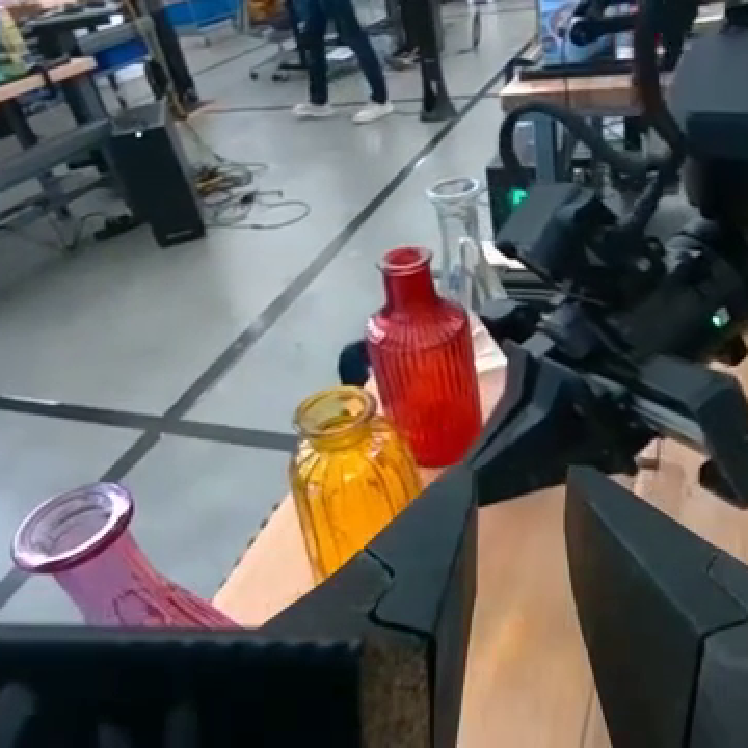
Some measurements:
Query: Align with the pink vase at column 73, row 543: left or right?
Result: Going by the photo, left.
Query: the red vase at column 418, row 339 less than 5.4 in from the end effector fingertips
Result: no
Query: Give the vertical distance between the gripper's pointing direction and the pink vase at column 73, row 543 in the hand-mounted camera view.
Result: 2.2 in down in the tool frame.
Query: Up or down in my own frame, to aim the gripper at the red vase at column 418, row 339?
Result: You'd move down.
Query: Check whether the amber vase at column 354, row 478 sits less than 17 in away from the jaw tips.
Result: yes
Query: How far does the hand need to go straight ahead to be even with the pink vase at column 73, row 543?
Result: The pink vase at column 73, row 543 is 2.8 in ahead.
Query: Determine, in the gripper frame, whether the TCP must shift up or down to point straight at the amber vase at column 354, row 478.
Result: The gripper should go down.
